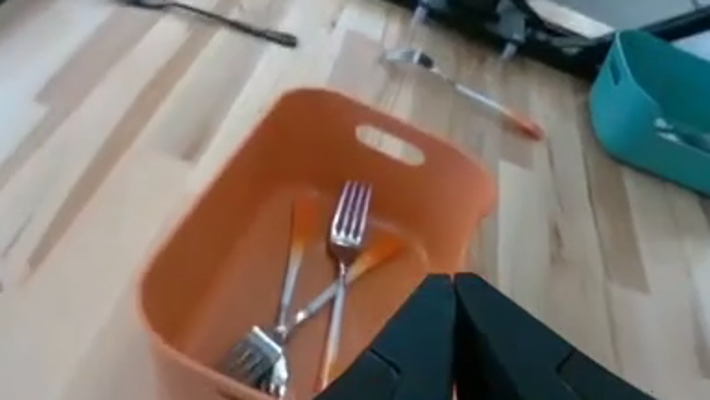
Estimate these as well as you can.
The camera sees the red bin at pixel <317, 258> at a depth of 38.2 cm.
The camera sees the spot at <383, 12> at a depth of 63.2 cm.
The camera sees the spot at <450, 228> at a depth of 39.5 cm.
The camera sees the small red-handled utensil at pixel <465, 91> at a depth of 56.9 cm.
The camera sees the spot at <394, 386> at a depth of 6.5 cm.
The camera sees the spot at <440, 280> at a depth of 10.0 cm.
